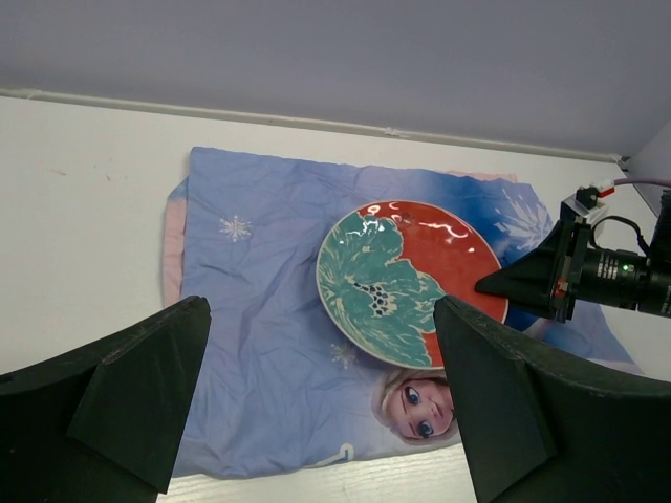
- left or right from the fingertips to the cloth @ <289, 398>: left
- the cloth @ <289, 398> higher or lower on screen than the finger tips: lower
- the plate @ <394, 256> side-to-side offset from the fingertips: right: 76 mm
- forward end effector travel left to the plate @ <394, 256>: 237 mm
